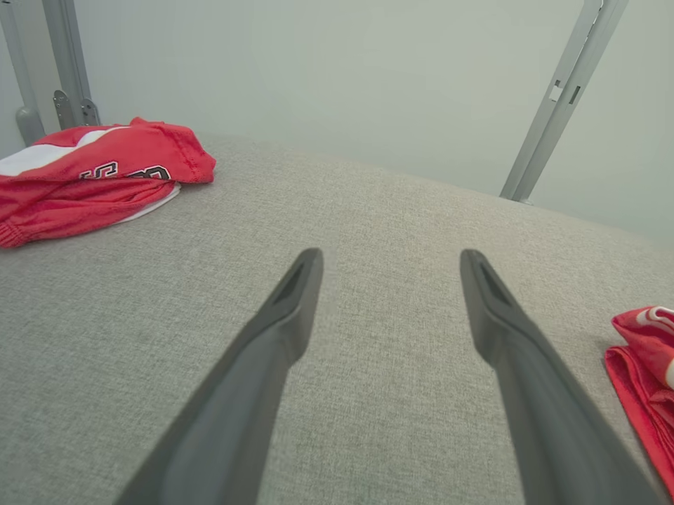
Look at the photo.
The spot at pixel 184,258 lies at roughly 26 cm from the camera.
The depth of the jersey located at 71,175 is 27 cm.
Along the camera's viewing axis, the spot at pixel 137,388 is 19 cm out.
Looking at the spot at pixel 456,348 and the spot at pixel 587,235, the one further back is the spot at pixel 587,235.
